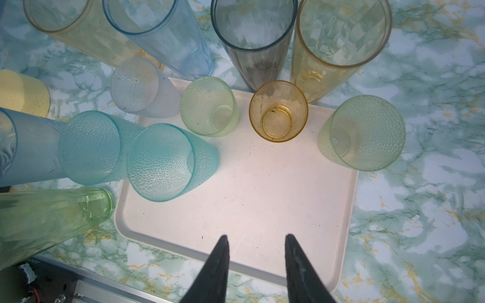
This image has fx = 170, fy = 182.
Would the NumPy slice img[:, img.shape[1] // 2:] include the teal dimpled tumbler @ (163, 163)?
no
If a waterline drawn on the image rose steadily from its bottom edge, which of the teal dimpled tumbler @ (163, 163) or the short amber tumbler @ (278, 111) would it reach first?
the teal dimpled tumbler
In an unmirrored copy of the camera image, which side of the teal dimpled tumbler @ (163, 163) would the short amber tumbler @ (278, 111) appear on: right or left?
right
